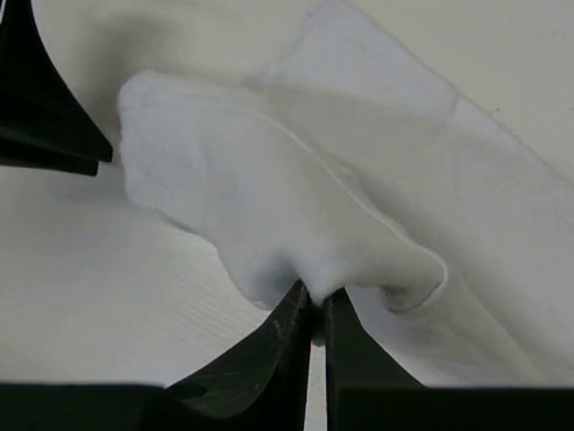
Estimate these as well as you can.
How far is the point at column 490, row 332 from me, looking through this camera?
Approximately 12.0 inches
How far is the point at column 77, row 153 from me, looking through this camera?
Approximately 14.7 inches
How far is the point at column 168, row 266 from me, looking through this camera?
Approximately 15.7 inches
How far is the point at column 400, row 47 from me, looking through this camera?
Approximately 14.8 inches
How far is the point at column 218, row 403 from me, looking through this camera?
Approximately 2.8 inches
